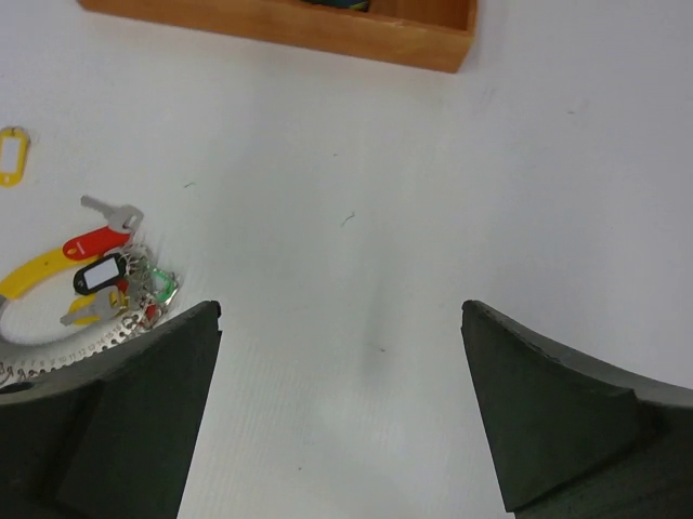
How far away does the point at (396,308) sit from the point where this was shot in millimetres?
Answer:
Roughly 343 mm
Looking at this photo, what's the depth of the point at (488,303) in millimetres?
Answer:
Roughly 349 mm
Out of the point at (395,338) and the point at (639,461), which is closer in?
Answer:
The point at (639,461)
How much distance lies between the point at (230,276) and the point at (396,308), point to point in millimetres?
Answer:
Roughly 137 mm
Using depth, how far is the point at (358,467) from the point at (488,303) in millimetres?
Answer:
Roughly 166 mm
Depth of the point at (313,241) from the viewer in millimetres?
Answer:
Roughly 349 mm
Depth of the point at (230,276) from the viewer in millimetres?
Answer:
Roughly 339 mm
